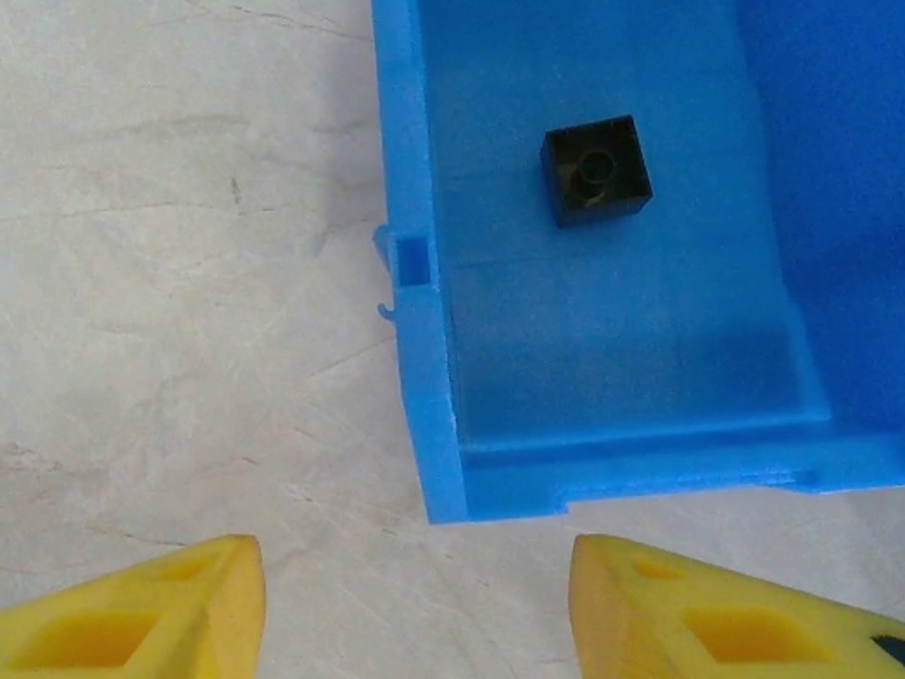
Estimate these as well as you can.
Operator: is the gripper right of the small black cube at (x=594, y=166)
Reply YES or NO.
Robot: NO.
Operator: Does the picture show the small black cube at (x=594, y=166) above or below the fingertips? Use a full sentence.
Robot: In the picture, the small black cube at (x=594, y=166) is above the fingertips.
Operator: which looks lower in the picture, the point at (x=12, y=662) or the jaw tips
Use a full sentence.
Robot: In the picture, the point at (x=12, y=662) appears lower than the jaw tips.
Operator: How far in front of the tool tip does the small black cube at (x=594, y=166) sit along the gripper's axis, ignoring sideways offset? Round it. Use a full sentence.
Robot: The along-axis distance from the fingertips to the small black cube at (x=594, y=166) works out to 18 cm.
